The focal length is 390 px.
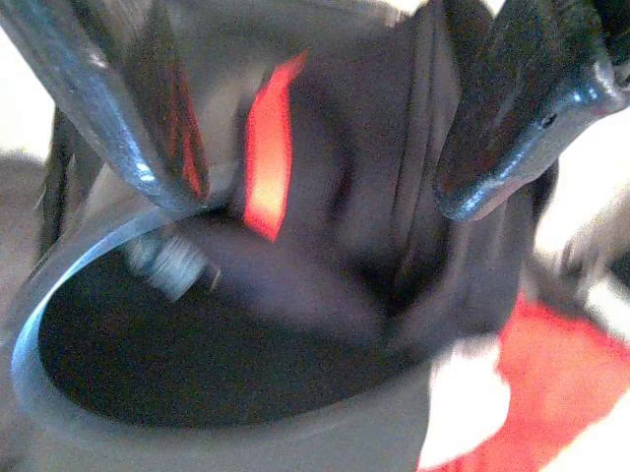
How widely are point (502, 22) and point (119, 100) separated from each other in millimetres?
67

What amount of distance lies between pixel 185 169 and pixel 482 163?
6.1 centimetres

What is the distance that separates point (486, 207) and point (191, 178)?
67 millimetres

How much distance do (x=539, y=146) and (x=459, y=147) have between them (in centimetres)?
2.3

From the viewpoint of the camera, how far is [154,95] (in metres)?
0.067

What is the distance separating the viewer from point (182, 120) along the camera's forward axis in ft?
0.263

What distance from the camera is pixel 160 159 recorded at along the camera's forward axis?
73 millimetres

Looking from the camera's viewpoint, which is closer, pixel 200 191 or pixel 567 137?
pixel 567 137

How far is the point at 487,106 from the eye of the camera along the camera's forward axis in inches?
2.91

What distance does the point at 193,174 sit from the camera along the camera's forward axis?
88 mm

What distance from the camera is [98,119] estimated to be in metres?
0.062

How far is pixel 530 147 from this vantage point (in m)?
0.066

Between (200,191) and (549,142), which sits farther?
(200,191)

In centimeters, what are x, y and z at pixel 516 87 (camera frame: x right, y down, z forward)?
(3.4, -2.7, 6.6)

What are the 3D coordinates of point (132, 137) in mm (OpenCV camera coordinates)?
(-31, -18, 66)

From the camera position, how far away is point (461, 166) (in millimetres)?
87

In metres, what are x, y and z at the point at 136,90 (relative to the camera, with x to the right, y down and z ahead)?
(-0.028, -0.024, 0.062)

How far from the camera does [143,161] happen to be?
71 millimetres

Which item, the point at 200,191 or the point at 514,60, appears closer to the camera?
the point at 514,60

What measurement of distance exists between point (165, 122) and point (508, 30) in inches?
2.48
